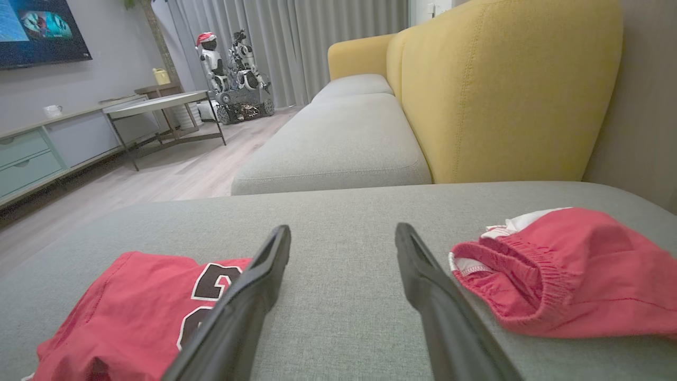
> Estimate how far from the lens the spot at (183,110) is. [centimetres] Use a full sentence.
The camera is separated from the spot at (183,110) by 294 cm.
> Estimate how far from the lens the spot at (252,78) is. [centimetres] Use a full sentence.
The camera is separated from the spot at (252,78) by 321 cm.
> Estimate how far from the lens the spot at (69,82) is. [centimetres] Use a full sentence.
The camera is separated from the spot at (69,82) by 206 cm.
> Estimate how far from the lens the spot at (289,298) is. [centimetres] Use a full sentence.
The camera is separated from the spot at (289,298) by 28 cm.
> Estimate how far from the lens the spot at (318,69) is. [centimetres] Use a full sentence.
The camera is separated from the spot at (318,69) by 350 cm.
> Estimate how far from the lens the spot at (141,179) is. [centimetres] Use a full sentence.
The camera is separated from the spot at (141,179) by 187 cm.
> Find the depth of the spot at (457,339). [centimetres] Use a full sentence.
From the viewpoint of this photo, the spot at (457,339) is 6 cm away.
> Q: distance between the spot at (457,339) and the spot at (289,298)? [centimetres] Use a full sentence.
The distance separating the spot at (457,339) and the spot at (289,298) is roughly 24 cm.
